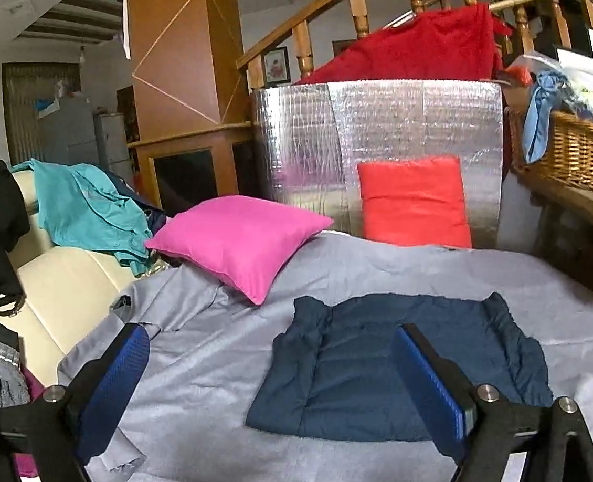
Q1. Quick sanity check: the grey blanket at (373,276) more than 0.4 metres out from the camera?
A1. yep

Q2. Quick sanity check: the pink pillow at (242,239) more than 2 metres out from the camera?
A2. nope

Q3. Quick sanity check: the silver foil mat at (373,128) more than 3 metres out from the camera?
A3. nope

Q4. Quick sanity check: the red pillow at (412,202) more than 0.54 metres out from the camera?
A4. yep

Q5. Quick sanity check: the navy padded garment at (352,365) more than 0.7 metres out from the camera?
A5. nope

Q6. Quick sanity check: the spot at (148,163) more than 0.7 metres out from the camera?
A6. yep

